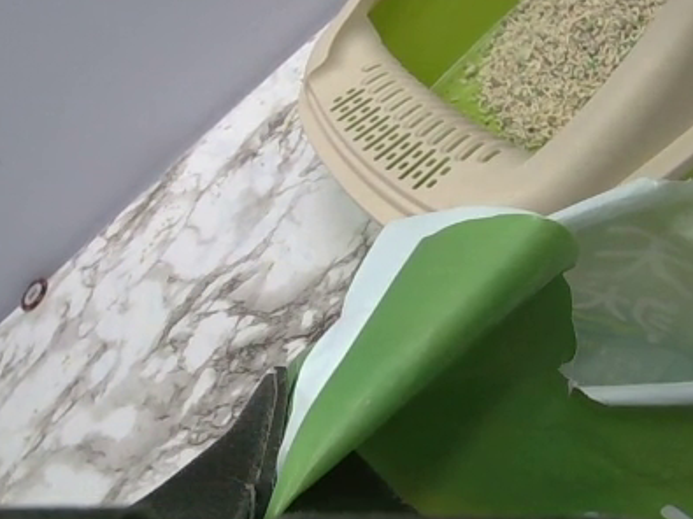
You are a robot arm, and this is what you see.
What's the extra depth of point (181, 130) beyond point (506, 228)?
It's 61.6 cm farther away.
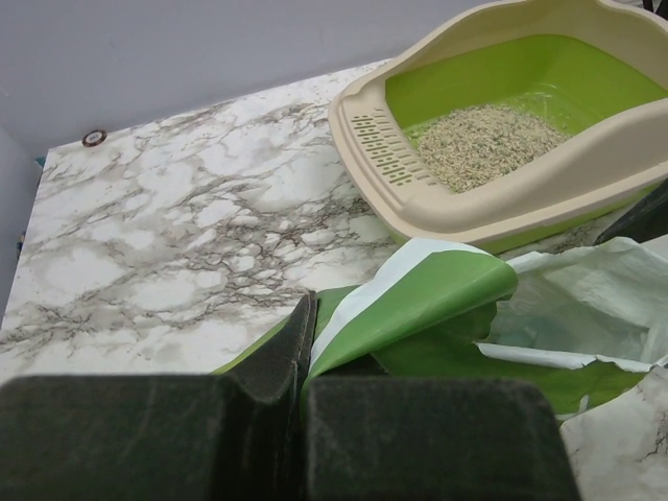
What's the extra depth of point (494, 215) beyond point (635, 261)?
It's 19.1 cm farther away.
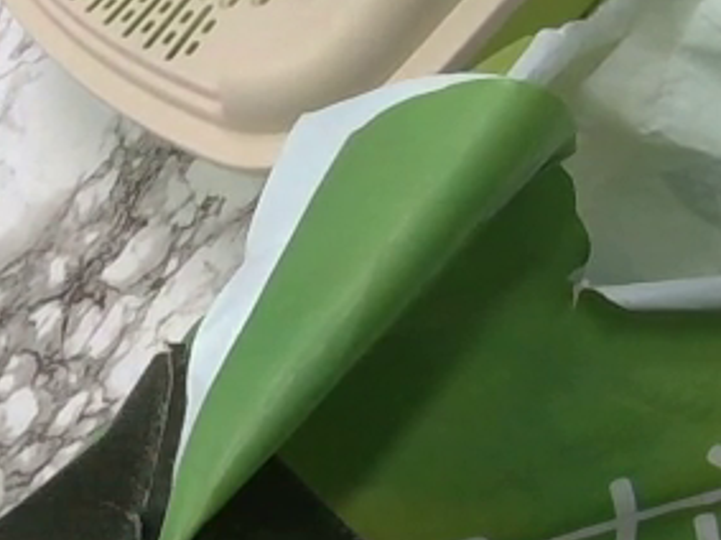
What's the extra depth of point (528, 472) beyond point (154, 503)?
It's 5.7 cm farther away.
